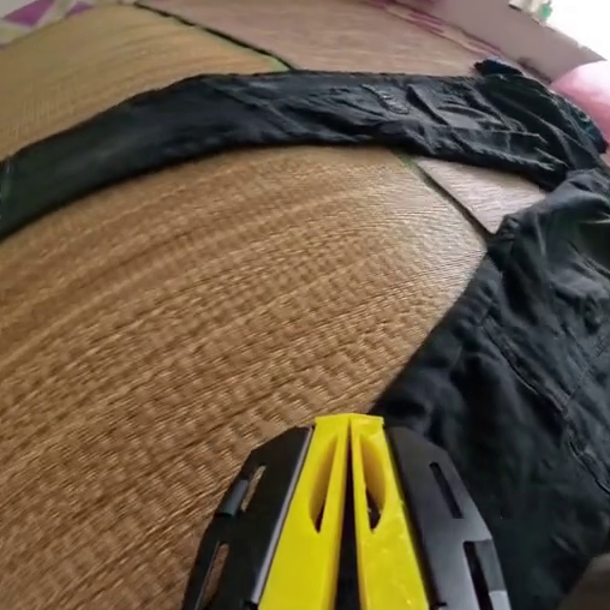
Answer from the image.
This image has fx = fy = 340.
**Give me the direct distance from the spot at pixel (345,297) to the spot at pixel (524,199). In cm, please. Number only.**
43.1

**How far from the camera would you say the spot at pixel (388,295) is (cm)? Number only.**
32.6

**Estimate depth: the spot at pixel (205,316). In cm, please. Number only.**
28.3

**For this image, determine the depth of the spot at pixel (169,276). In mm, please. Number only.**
303

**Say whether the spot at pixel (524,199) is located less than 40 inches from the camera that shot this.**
Yes

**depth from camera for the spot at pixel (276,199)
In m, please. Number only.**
0.386

